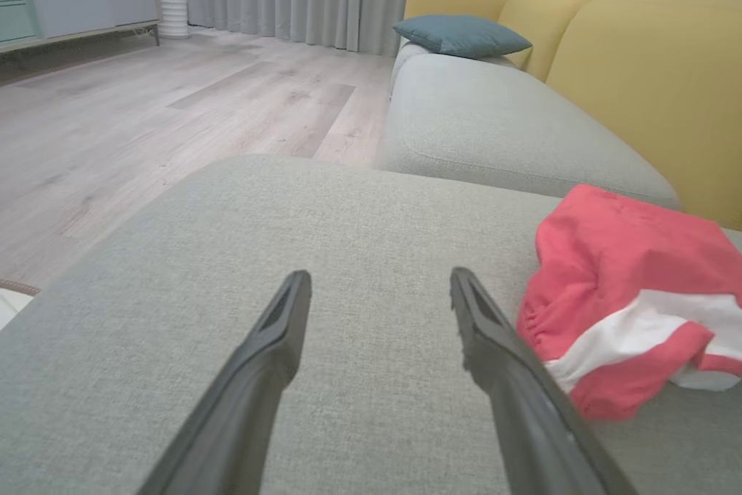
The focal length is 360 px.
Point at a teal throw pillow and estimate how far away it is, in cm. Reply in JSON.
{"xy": [460, 37], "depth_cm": 148.4}
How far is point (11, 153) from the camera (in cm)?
106.1
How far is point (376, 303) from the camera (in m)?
0.252
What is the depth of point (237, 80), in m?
2.019
